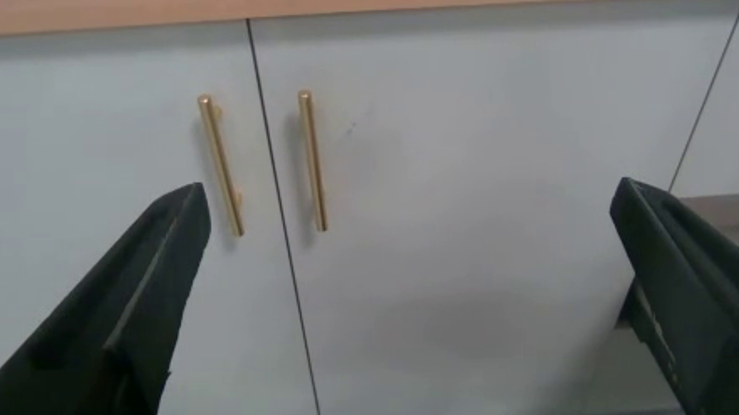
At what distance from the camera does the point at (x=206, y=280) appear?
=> Roughly 58.7 cm.
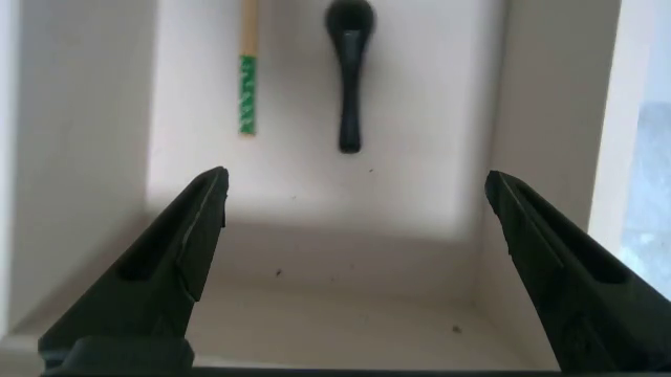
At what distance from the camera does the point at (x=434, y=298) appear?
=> Roughly 32.7 cm.
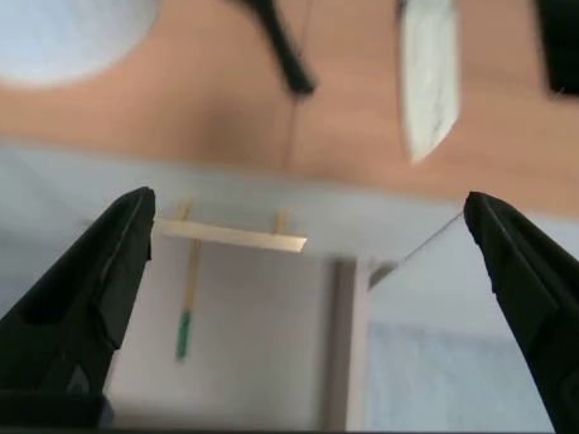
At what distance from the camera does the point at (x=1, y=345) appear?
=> Roughly 7.0 cm.
